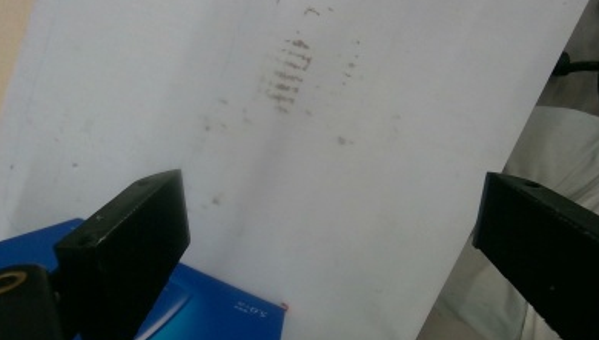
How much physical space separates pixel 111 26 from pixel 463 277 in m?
0.54

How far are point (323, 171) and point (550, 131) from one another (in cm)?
33.8

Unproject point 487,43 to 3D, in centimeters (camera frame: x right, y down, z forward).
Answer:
(18.3, -12.3, 32.5)

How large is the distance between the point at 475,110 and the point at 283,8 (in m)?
0.21

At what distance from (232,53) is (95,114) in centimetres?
15.7

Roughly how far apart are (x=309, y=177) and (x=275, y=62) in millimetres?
120

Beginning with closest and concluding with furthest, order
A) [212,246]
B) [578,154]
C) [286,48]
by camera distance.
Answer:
[286,48], [212,246], [578,154]

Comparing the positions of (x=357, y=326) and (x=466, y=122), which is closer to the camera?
(x=466, y=122)

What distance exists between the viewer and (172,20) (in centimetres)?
33.2

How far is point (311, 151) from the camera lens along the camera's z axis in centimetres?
34.1

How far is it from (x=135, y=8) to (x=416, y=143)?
0.31m

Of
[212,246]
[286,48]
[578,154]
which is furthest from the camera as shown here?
[578,154]

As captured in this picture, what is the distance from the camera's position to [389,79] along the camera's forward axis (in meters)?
0.33

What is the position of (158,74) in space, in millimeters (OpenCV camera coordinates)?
(-143, -97, 338)

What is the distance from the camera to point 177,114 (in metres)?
0.34

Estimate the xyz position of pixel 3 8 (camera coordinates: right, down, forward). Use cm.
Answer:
(-31.1, -17.0, 35.0)

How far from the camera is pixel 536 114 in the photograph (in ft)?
1.51

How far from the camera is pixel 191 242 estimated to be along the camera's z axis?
1.166 feet

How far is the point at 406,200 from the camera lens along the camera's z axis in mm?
344

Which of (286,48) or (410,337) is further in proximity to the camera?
(410,337)

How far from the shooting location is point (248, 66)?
33.5 centimetres

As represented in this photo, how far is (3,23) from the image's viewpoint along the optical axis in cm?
35.2

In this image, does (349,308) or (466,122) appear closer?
(466,122)
